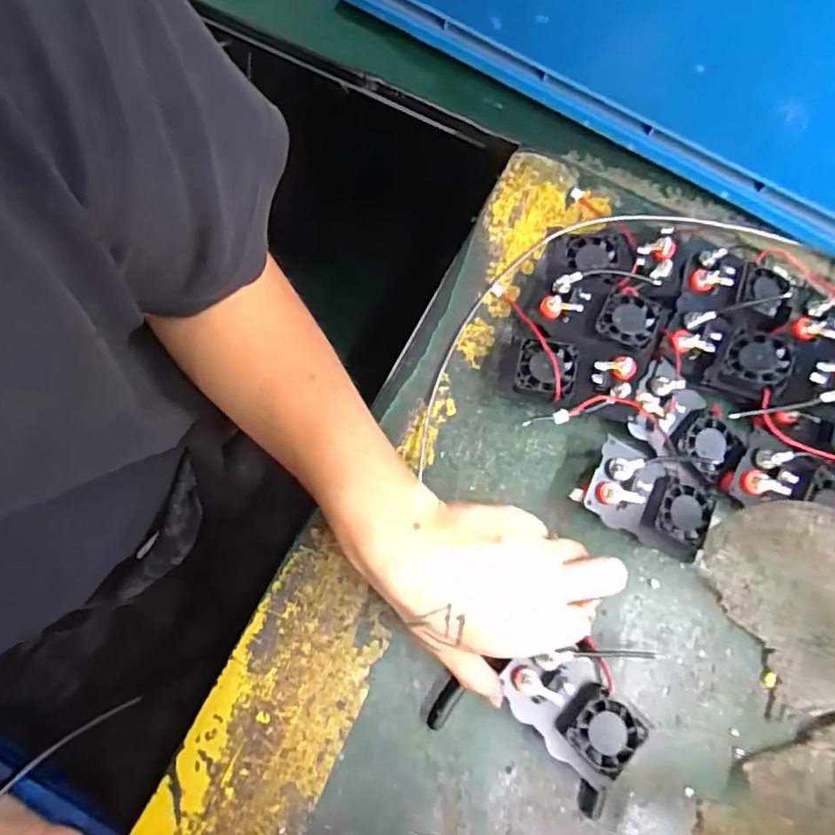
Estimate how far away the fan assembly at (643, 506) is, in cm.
40.0
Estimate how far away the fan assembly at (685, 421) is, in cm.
41.2
